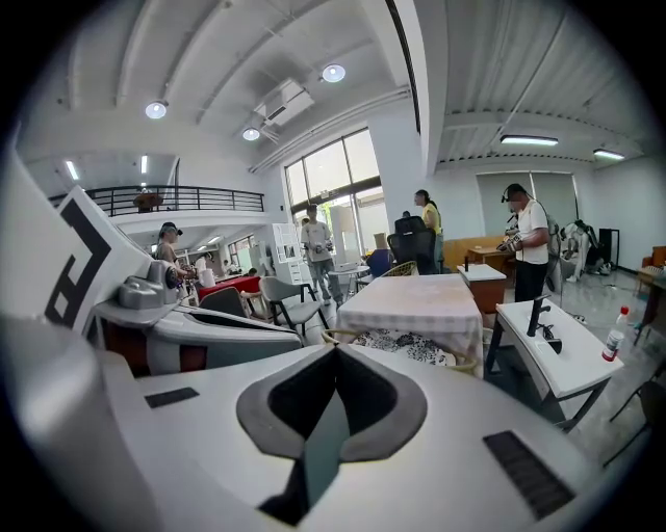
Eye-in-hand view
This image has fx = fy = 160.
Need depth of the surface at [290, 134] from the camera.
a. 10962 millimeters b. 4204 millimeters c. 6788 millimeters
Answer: b.
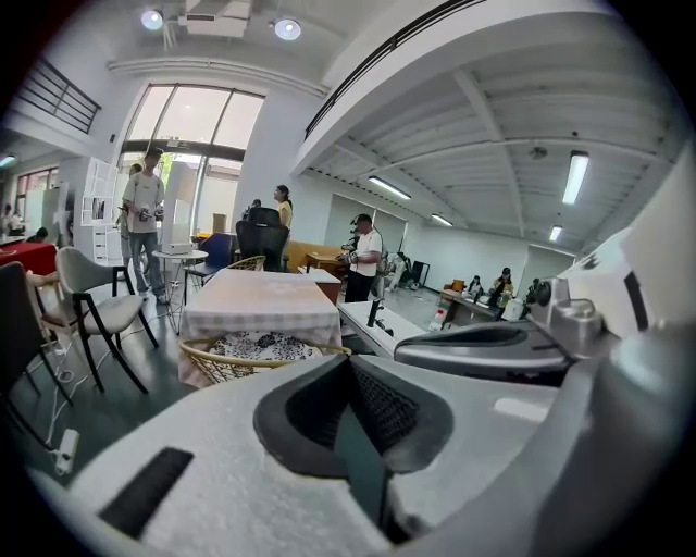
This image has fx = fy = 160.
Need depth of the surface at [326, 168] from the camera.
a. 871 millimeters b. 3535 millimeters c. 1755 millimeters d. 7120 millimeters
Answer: b.
